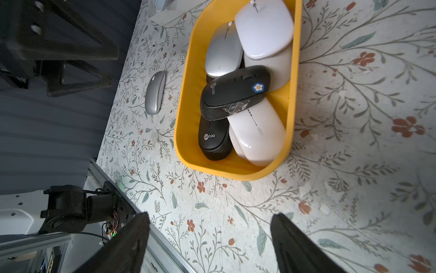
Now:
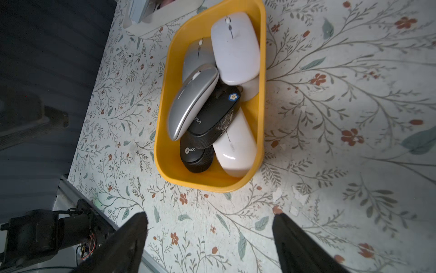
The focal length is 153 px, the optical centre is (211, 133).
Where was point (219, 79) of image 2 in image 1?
[243, 58]
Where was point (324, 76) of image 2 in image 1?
[373, 55]
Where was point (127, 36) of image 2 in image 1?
[151, 27]
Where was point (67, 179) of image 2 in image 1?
[96, 162]
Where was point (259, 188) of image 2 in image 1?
[283, 180]
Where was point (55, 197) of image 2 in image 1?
[86, 177]
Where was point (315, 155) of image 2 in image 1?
[354, 147]
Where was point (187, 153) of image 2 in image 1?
[205, 139]
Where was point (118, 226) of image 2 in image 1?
[139, 208]
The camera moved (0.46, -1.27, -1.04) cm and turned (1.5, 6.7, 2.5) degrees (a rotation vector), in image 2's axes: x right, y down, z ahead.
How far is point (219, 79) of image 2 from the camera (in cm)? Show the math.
Match in image 1: (243, 58)
Lens distortion: small, but non-square pixels can throw off triangulation
Depth by eye ≈ 20.6 cm
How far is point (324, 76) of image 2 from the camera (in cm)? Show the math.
Match in image 1: (373, 55)
Lens distortion: small, but non-square pixels can throw off triangulation
Depth by eye ≈ 19.7 cm
